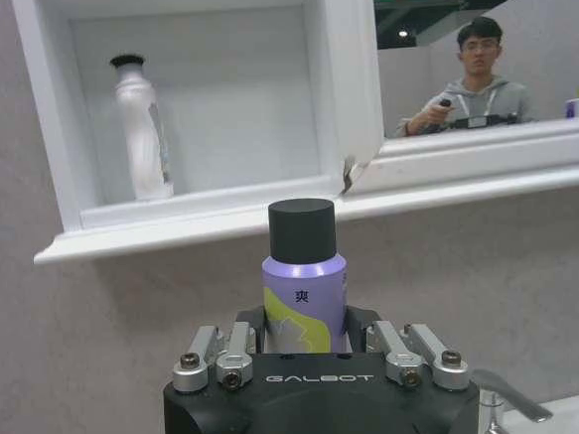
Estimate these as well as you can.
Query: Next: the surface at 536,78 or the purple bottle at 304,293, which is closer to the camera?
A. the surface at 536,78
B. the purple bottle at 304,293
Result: B
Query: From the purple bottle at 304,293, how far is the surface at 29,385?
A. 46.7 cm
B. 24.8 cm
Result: A
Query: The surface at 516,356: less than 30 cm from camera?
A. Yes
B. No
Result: B
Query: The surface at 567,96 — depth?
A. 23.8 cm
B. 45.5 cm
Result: B
